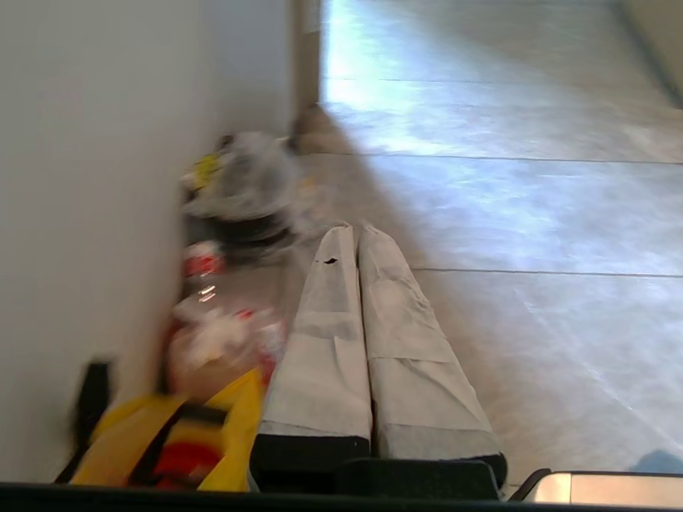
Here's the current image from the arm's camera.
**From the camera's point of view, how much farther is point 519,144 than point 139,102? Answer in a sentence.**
Point 519,144 is farther from the camera than point 139,102 by 65 cm.

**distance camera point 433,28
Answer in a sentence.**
Looking through the camera, point 433,28 is about 173 cm away.

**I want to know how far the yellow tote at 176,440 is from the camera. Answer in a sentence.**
The depth of the yellow tote at 176,440 is 51 cm.

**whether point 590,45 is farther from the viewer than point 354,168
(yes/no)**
yes

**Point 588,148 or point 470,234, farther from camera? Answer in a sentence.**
Measured from the camera, the farther of point 588,148 and point 470,234 is point 588,148.

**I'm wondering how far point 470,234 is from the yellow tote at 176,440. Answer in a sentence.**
The estimated distance from point 470,234 to the yellow tote at 176,440 is 76 cm.

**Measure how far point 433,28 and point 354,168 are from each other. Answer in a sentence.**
Between point 433,28 and point 354,168, the distance is 89 cm.

